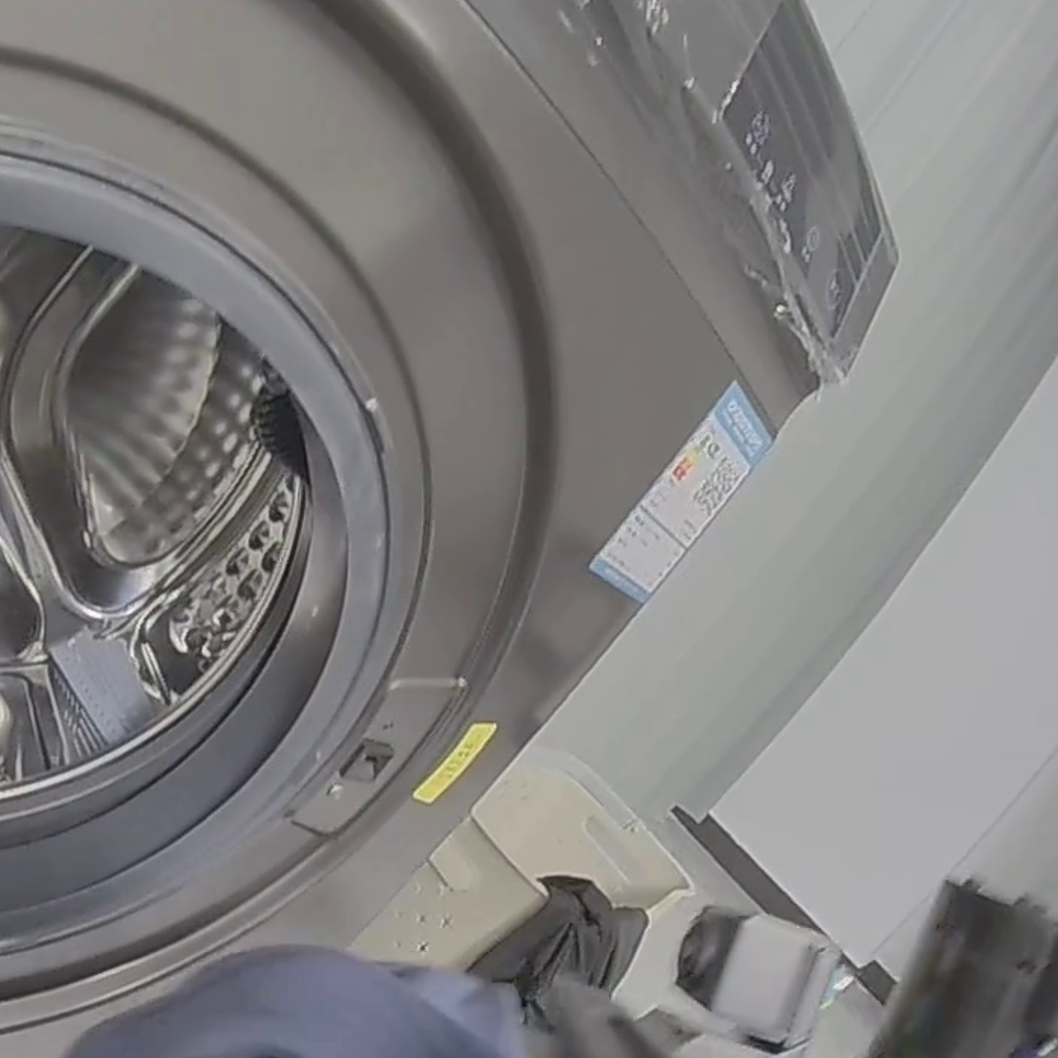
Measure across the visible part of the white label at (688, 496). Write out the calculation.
Actual size ≈ 11.0 cm
Endpoints: (616, 587), (754, 413)
Size in the image = sqrt((754 - 616)^2 + (587 - 413)^2) = 222 px
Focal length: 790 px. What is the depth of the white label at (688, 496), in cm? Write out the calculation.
Depth = focal length * actual size / size in the image = 790 * 11.0 / 222 = 39.1 cm
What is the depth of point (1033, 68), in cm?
119.4
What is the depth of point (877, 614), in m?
2.217
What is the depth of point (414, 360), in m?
0.260
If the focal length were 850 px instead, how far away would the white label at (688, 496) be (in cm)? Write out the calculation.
Depth = focal length * actual size / size in the image = 850 * 11.0 / 222 = 42.1 cm
